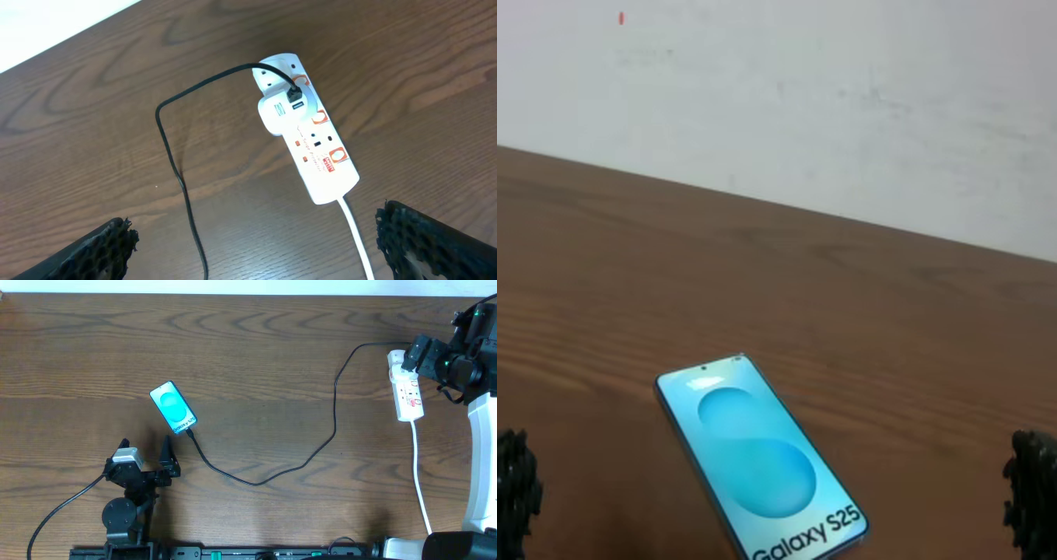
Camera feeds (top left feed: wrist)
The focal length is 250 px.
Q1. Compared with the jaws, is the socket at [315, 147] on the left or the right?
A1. right

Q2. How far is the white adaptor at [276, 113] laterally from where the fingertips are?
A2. 35 millimeters to the right

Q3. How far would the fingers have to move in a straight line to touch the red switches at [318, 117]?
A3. 260 millimeters

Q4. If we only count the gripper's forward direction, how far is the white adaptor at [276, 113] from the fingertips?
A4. 217 millimeters

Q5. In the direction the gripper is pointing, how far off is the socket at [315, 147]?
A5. 214 millimeters

